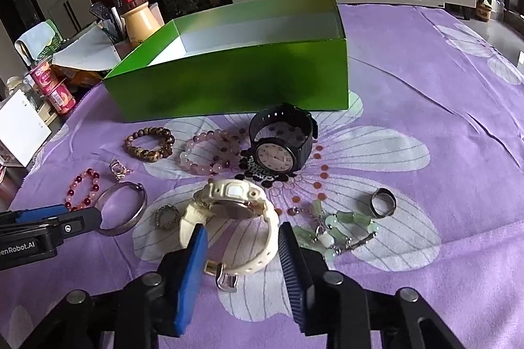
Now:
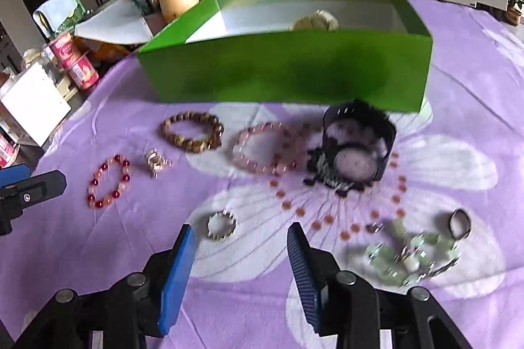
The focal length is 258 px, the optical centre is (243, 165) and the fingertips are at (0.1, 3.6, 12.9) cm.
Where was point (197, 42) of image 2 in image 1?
[154, 66]
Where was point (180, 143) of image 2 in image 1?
[139, 154]
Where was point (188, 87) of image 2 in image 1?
[148, 106]
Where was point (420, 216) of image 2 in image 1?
[341, 198]
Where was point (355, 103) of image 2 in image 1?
[283, 107]
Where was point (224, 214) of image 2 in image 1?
[170, 207]
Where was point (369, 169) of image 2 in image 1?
[288, 162]
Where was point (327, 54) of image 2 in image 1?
[264, 65]
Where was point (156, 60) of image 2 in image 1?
[120, 85]
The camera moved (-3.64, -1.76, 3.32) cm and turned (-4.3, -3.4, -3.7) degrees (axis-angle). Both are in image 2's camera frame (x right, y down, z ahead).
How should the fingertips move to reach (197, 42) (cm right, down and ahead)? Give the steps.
In image 1: (154, 66)
Lens distortion: too large to triangulate
Estimated depth ≈ 20.5 cm
Right of the camera ≈ -4.0 cm
Down from the camera ≈ -10.7 cm
Offset = (right, down, depth) − fingertips = (-4.0, -10.7, 20.5) − (0.1, 3.6, 12.9) = (-4.1, -14.3, 7.6) cm
Between the fingers? no
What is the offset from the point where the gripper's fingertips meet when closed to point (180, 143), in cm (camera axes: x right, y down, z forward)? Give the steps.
In image 1: (139, 154)
Lens distortion: too large to triangulate
Estimated depth ≈ 22.8 cm
Right of the camera = (x − centre x) × depth / focal length = (180 − 243) × 22.8 / 258 = -5.6 cm
Down from the camera = (y − centre y) × depth / focal length = (143 − 165) × 22.8 / 258 = -1.9 cm
Offset = (right, down, depth) − fingertips = (-5.6, -1.9, 22.8) − (0.1, 3.6, 12.9) = (-5.7, -5.5, 9.9) cm
Between the fingers? no
